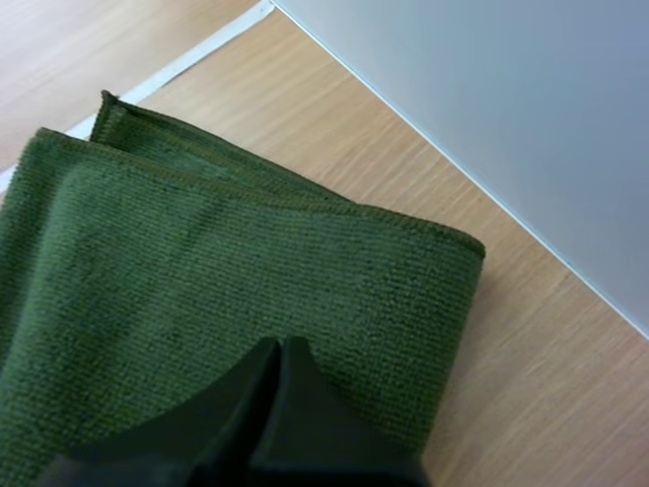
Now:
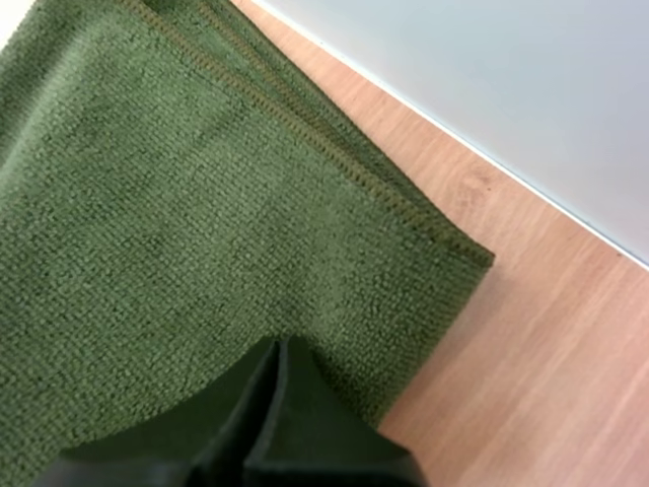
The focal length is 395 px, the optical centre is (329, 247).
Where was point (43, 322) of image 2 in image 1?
out of view
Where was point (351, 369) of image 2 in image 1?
moved
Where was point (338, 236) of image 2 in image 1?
moved
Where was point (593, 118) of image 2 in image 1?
out of view
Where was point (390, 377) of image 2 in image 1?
moved
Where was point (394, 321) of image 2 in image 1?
moved
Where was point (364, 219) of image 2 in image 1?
moved
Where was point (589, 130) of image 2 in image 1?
out of view
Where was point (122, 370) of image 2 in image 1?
out of view
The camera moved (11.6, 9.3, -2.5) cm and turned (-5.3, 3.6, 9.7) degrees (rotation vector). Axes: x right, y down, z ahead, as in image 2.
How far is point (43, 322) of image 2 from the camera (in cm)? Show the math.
In image 1: out of view, so can't triangulate
Depth by eye ≈ 12.7 cm
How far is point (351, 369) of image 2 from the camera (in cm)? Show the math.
In image 1: it moved, so can't triangulate
Depth by eye ≈ 11.2 cm
